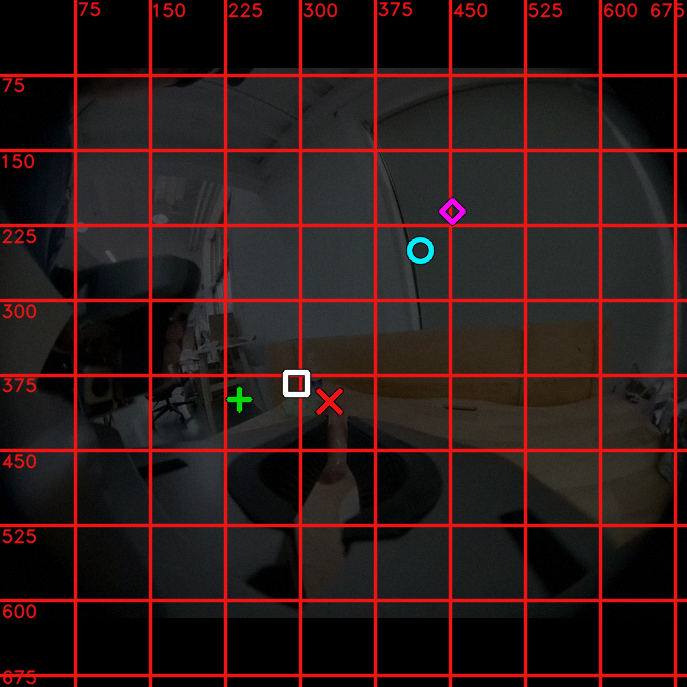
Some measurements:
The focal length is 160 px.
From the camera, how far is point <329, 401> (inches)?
About 28.4 inches from the camera.
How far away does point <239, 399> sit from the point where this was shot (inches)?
Point <239, 399> sits about 77.5 inches away.
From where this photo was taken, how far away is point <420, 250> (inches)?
Depth: 28.9 inches.
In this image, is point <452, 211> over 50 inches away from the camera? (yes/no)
no
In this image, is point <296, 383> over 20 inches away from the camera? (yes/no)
yes
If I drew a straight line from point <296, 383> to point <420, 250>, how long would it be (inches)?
It comes to 46.8 inches.
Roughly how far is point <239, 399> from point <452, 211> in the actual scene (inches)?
I get 111.1 inches.
